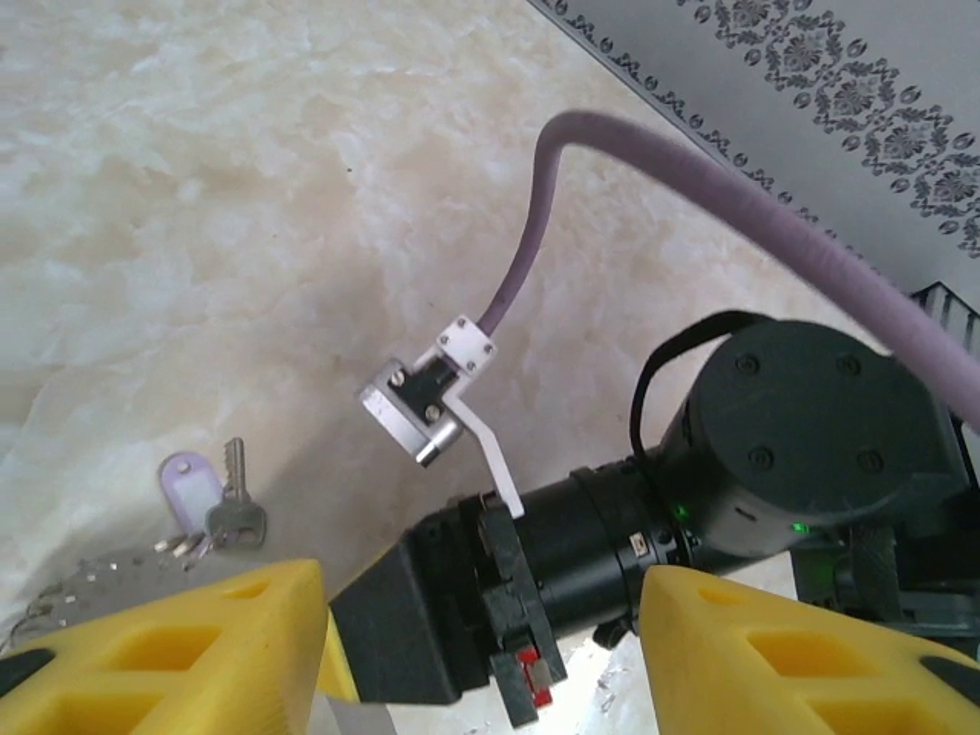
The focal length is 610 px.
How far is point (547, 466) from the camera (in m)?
0.350
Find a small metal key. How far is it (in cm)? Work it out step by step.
Location: (236, 521)
Endpoints: (235, 438), (235, 547)
Span in the image = 547 − 438 = 109 px
True span ≈ 5.1 cm
Depth = focal length × true span ÷ span in the image = 610 × 5.1 ÷ 109 = 28.5 cm
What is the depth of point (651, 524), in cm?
20.9
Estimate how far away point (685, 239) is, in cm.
47.4
